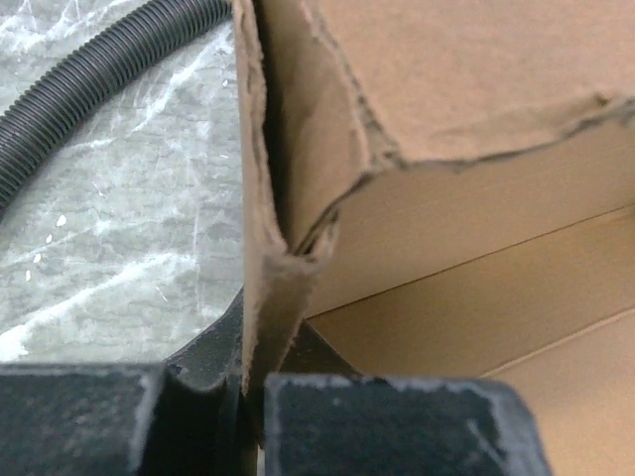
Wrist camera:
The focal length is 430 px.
Check whether the point at 225,379 lies at a greater depth than the point at 101,60. Yes or no?
Answer: no
Check whether the point at 541,367 lies at a greater depth than the point at 445,418. Yes or no?
Answer: yes
Check whether the point at 5,216 lies at a greater depth than the point at 182,76. Yes or no?
Answer: no
From the camera, how far is the point at 155,346?
Answer: Approximately 8.0 in.
